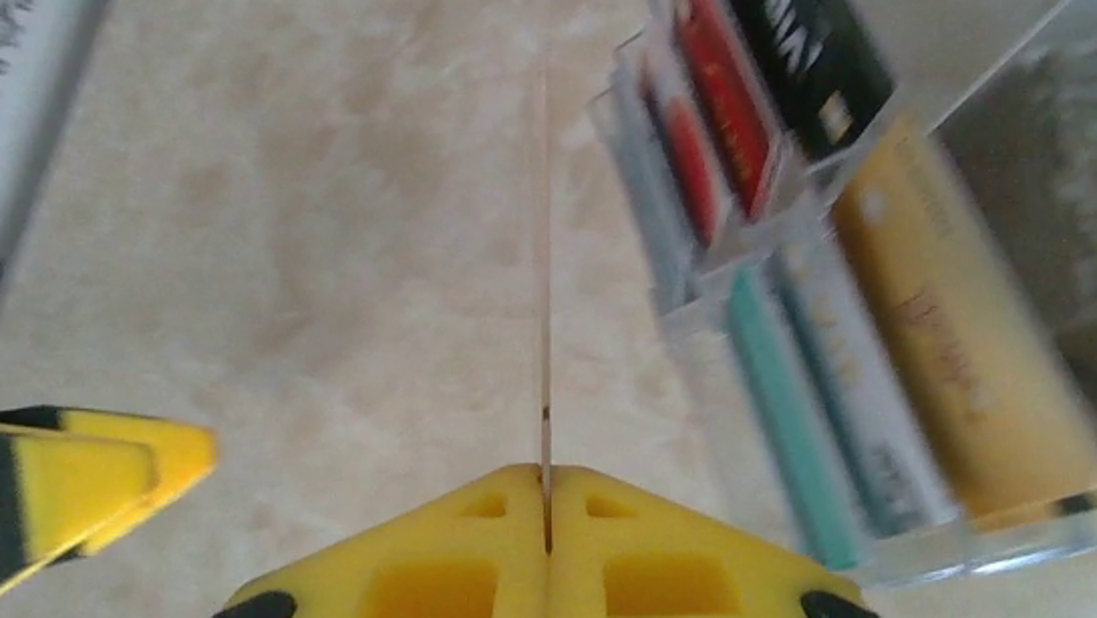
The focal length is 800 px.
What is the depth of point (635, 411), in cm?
31.6
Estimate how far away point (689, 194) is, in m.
0.27
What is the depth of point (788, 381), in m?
0.22
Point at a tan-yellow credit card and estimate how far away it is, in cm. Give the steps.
Position in the image: (1017, 443)
Edges: (866, 160), (1047, 501)
Apparent size = sqrt((1047 - 866)^2 + (501 - 160)^2) = 386 px
True size: about 8.3 cm
Depth = focal length * true size / apparent size = 800 * 8.3 / 386 = 17.2 cm
